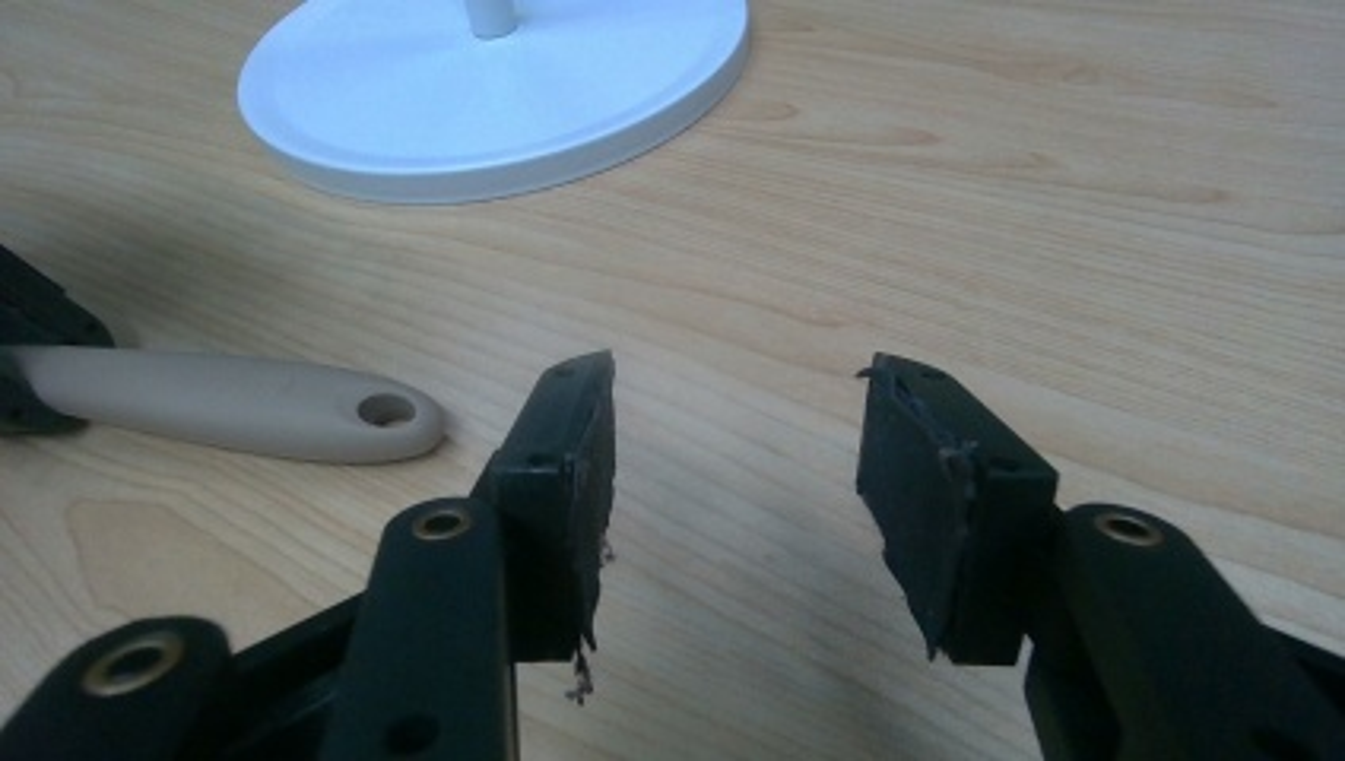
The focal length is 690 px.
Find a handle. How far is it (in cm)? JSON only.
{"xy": [277, 407], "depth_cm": 16.0}
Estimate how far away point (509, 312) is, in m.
0.196
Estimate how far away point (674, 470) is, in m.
0.160
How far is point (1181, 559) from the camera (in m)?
0.064
